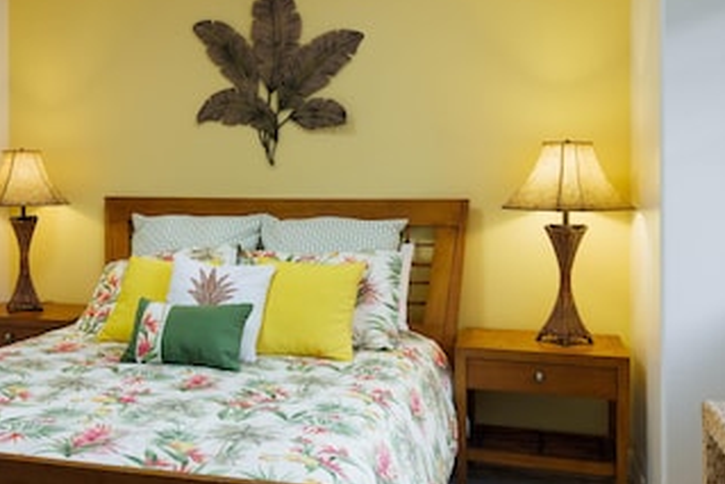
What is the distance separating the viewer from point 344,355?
290cm

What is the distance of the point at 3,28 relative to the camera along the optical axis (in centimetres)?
403

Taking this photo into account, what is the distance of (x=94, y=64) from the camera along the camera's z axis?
399cm

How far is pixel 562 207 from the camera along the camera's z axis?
325 cm

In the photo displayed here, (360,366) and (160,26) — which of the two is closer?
(360,366)

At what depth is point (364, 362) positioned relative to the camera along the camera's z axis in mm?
2873

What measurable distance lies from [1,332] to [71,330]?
57 centimetres

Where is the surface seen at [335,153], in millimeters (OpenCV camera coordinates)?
(-140, -416, 3778)

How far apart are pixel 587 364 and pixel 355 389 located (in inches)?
42.7

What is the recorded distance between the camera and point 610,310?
3.63 metres

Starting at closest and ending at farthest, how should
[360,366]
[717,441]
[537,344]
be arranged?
[717,441]
[360,366]
[537,344]

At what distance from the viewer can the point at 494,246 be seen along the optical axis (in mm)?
3703

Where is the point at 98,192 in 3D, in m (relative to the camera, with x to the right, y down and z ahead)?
(-1.37, -0.26, 4.00)

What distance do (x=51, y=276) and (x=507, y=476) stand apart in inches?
96.6

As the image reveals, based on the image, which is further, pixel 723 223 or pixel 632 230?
pixel 632 230

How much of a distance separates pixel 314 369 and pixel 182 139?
1.66 meters

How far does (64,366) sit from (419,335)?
4.96 feet

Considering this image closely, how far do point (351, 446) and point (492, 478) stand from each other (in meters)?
1.74

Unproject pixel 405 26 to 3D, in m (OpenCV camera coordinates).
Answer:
(0.18, -0.99, 3.72)

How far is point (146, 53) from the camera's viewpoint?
3927 mm

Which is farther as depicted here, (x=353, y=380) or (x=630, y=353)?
(x=630, y=353)

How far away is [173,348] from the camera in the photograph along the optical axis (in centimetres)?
270

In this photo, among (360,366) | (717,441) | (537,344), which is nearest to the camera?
(717,441)
